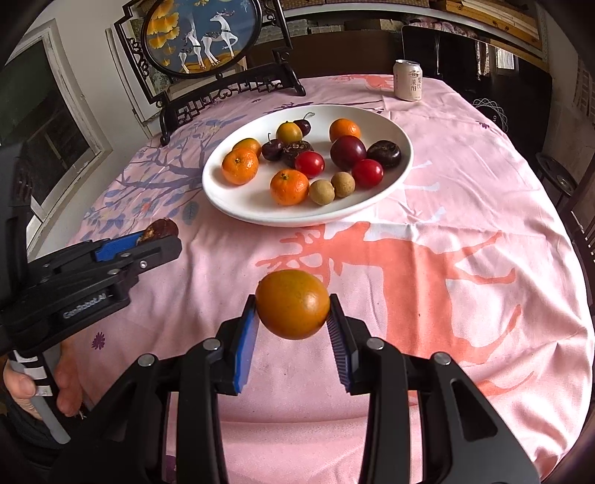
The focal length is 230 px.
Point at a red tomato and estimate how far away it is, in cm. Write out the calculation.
Location: (308, 162)
Endpoints: (298, 154), (321, 172)
Size in the image = √((321 − 298)² + (172 − 154)²) = 29 px
Actual size ≈ 3.2 cm
Depth = focal length × actual size ÷ size in the image = 230 × 3.2 ÷ 29 = 25.4 cm
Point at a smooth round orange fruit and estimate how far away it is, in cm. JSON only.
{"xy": [292, 299], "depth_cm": 10.2}
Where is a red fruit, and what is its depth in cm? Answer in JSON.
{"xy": [348, 150], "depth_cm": 22.5}
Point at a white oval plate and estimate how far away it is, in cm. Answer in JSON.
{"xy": [248, 202], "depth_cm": 24.5}
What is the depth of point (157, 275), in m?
0.221
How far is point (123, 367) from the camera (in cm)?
15.4
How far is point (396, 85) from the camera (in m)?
0.368
